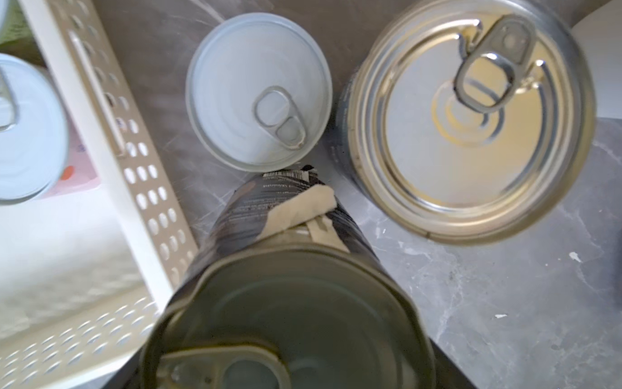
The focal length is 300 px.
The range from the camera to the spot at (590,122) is eleven centimetres.
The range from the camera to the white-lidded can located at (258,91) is fifteen centimetres.
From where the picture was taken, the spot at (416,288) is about twenty-four centimetres away.
